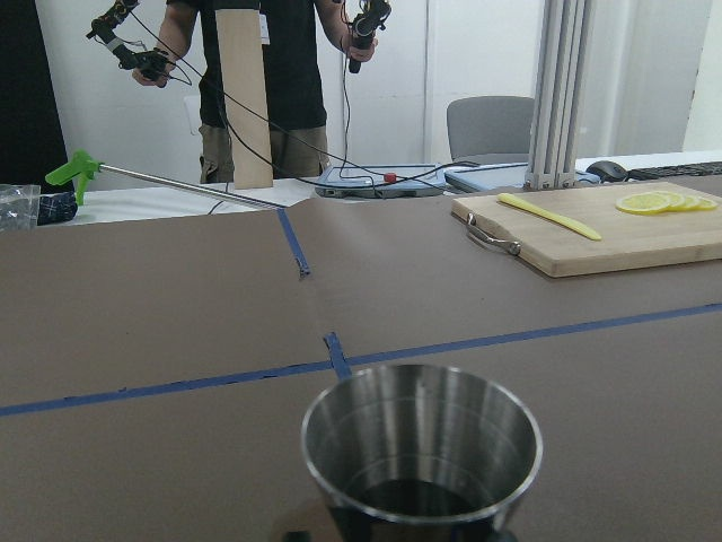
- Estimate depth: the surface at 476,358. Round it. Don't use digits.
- thirty-five centimetres
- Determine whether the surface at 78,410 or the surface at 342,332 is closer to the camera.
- the surface at 78,410
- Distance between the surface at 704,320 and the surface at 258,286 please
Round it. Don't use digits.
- thirty-six centimetres
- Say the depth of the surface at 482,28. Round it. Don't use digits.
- two hundred fifty-nine centimetres
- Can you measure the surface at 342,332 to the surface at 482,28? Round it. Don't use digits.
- two hundred sixty-one centimetres
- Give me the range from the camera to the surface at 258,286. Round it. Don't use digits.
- forty-seven centimetres
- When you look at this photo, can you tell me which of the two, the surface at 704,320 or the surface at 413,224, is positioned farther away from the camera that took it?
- the surface at 413,224
